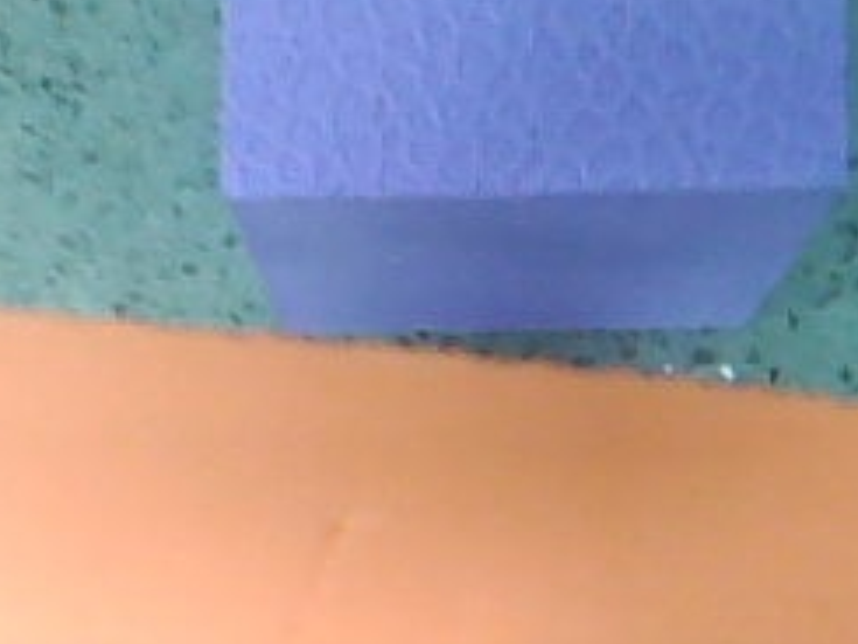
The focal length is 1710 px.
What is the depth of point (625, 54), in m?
0.166
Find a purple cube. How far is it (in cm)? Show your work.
Pixel: (541, 33)
Edges: (225, 68), (845, 68)
Size in pixels = 845 − 225 = 620 px
Real size ≈ 5.9 cm
Distance = focal length × real size / size in pixels = 1710 × 5.9 / 620 = 16.3 cm
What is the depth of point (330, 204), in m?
0.169
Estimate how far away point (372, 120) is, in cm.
16.7
